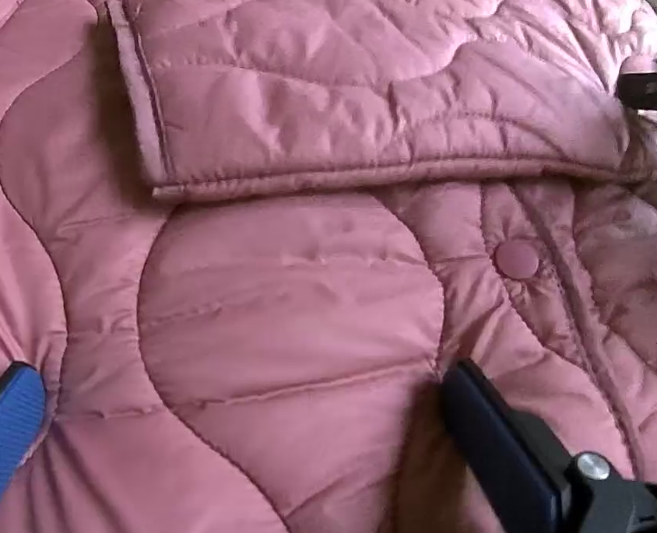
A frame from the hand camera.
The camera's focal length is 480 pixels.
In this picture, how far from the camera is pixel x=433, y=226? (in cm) It's about 13.3cm away.
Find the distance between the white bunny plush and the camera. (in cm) I can't find the white bunny plush in this picture.
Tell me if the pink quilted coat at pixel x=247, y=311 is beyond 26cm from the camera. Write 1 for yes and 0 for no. 0
